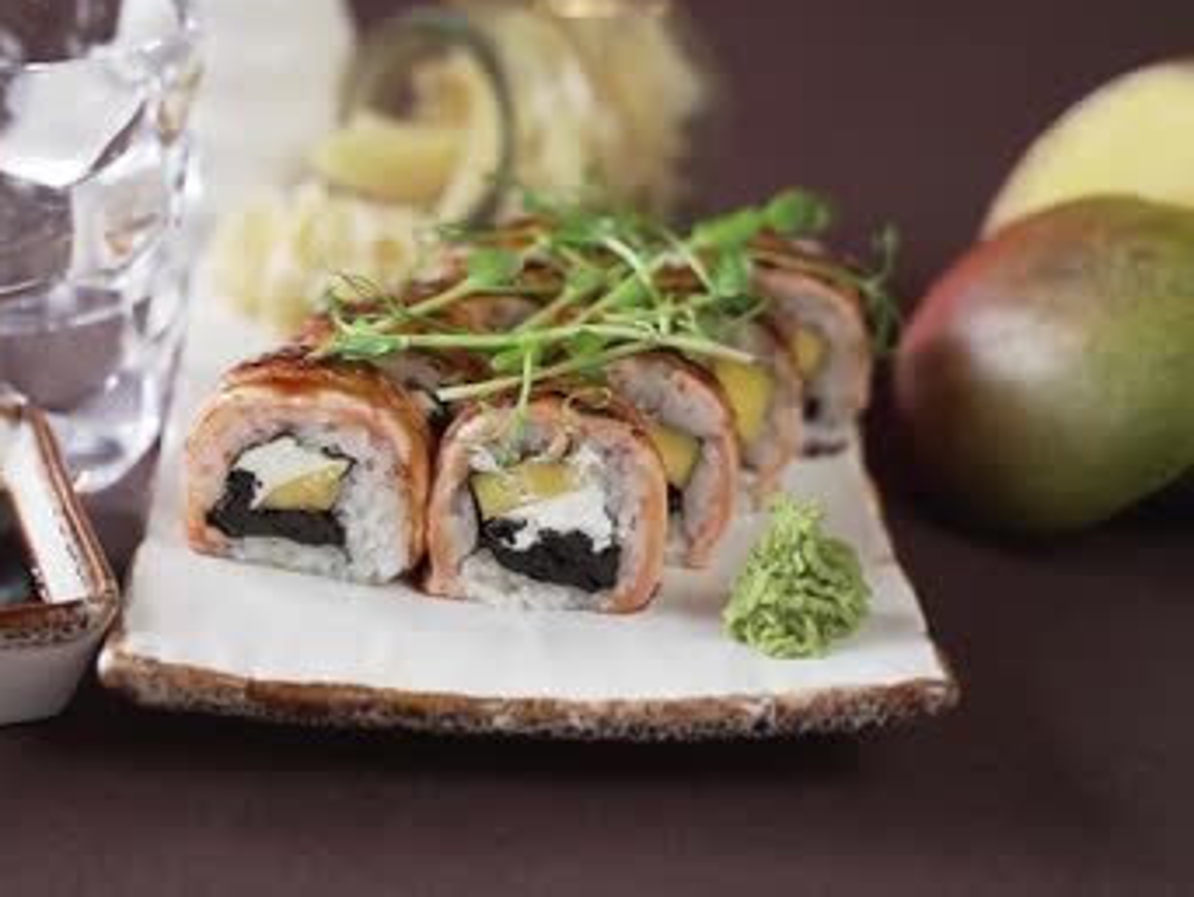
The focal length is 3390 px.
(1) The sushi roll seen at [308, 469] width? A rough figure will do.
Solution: 4 centimeters
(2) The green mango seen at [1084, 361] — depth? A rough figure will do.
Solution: 66 centimeters
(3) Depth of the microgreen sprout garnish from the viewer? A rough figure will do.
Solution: 67 centimeters
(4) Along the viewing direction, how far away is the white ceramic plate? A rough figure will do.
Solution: 61 centimeters
